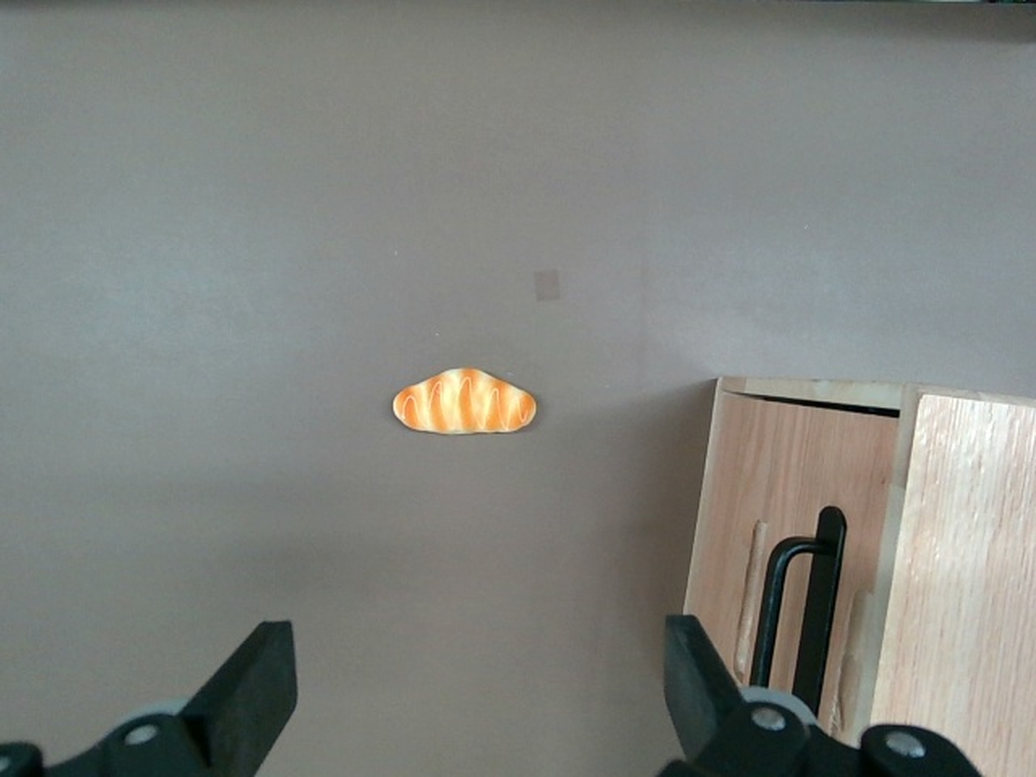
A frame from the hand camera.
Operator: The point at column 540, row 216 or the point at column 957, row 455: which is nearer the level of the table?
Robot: the point at column 540, row 216
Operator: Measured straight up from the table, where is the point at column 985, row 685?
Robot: 0.331 meters
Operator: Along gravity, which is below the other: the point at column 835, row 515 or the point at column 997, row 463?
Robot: the point at column 835, row 515
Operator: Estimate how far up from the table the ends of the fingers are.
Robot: 0.466 meters
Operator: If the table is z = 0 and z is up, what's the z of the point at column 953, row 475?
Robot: 0.331 meters
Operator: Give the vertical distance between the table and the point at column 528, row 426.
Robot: 0.000 meters
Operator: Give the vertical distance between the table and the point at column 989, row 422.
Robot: 0.331 meters
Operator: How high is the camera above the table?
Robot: 0.627 meters
